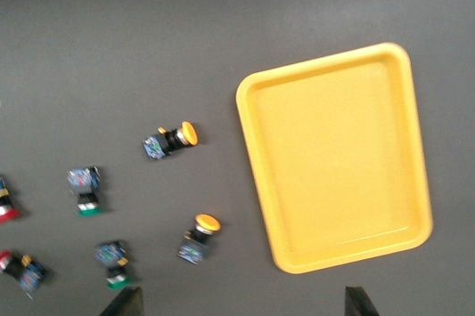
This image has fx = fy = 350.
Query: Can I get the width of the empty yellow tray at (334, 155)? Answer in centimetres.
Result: 27.1
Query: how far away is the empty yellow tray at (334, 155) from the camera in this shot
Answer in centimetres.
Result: 56.7
